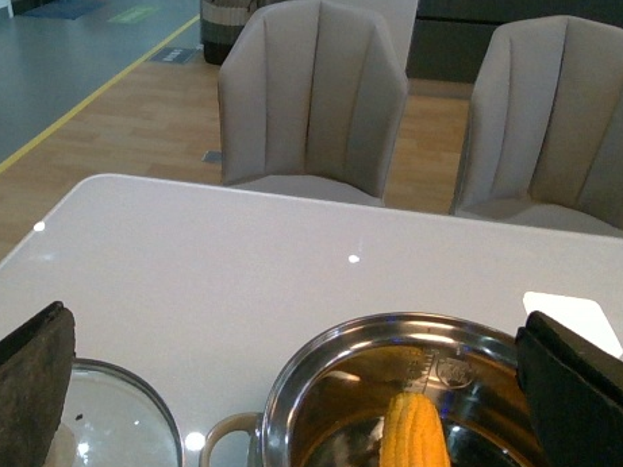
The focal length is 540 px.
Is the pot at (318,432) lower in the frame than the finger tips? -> Yes.
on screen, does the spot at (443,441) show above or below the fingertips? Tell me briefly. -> In the picture, the spot at (443,441) is below the fingertips.
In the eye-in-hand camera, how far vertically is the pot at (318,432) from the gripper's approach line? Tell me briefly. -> Just 0.260 m down.
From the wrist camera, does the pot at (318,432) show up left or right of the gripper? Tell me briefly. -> Right, that's it.
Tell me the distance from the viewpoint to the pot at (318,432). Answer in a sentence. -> That's 0.385 m.
